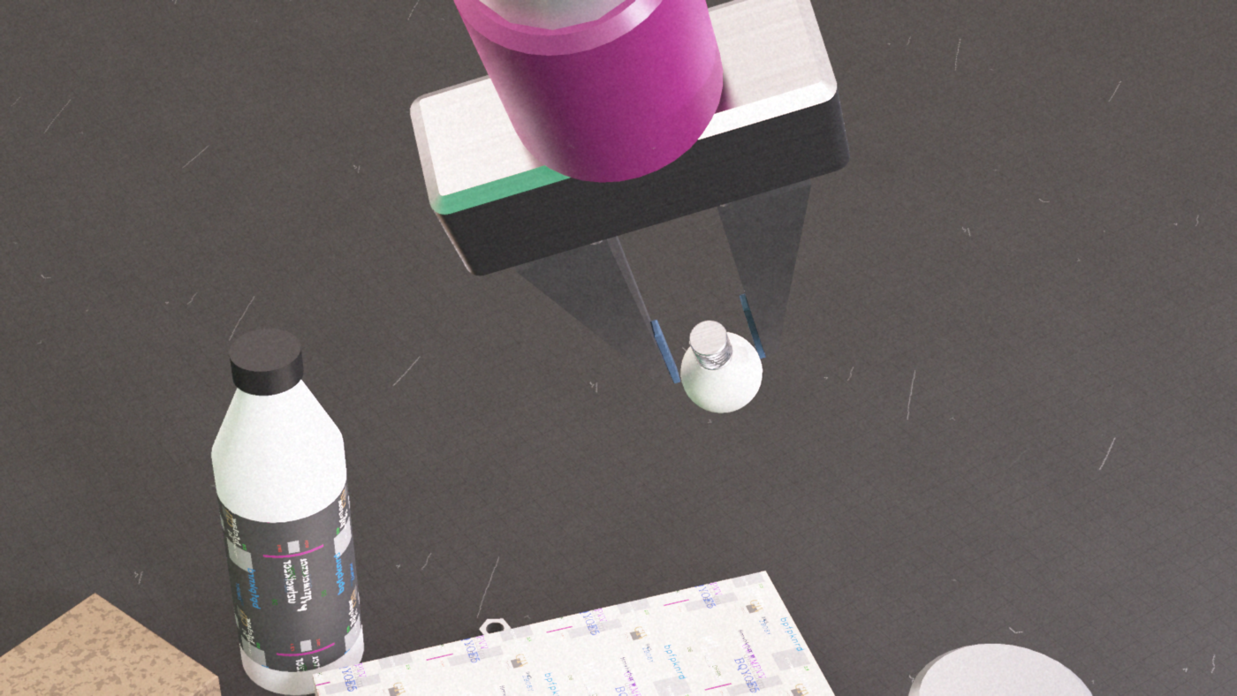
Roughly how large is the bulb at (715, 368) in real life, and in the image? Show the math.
Actual size ≈ 2.5 cm
Edge pixels: (686, 350), (756, 393)
Size in the image = √((756 - 686)² + (393 - 350)²) = 82 px
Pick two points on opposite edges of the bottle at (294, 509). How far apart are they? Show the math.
Actual size ≈ 5.6 cm
Edge pixels: (221, 520), (349, 502)
Size in the image = √((349 - 221)² + (520 - 502)²) = 129 px
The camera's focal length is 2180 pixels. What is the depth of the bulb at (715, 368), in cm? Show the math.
Distance = focal length · actual size / size in the image = 2180 · 2.5 / 82 = 66.5 cm
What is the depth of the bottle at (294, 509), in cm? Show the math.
Distance = focal length · actual size / size in the image = 2180 · 5.6 / 129 = 94.6 cm
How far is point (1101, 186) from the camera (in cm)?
134.0
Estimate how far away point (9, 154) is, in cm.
137.3
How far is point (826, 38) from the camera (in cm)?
148.9
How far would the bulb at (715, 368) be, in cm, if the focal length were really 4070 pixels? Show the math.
Distance = focal length · actual size / size in the image = 4070 · 2.5 / 82 = 124.1 cm
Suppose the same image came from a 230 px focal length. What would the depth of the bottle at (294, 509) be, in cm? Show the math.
Distance = focal length · actual size / size in the image = 230 · 5.6 / 129 = 10.0 cm
